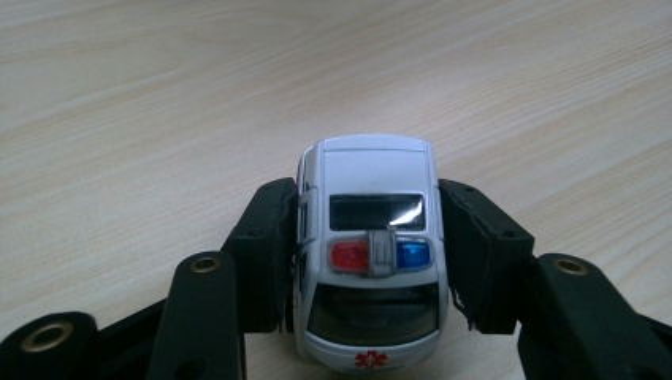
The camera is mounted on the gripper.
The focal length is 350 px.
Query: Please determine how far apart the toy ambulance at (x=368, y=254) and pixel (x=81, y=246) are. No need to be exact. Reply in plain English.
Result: Measured in 3D, the distance from the toy ambulance at (x=368, y=254) to pixel (x=81, y=246) is 4 in.
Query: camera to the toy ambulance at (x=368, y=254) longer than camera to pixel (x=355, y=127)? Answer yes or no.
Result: no
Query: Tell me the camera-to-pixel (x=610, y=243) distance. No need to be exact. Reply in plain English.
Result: The estimated depth of pixel (x=610, y=243) from the camera is 5 in.
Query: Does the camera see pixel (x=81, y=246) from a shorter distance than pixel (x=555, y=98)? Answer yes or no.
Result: yes
